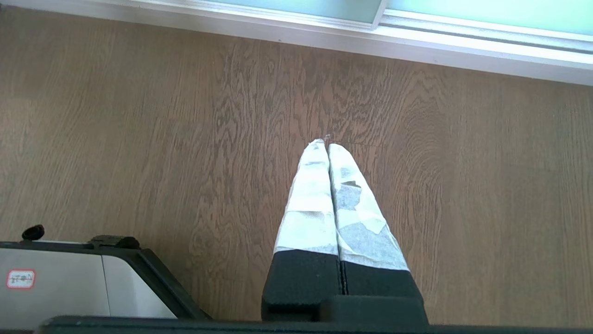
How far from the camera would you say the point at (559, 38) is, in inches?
24 inches.

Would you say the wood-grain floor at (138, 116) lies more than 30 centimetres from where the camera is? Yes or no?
Yes.

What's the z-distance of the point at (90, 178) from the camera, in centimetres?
64 centimetres.

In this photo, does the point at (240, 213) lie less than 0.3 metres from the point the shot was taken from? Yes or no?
No.

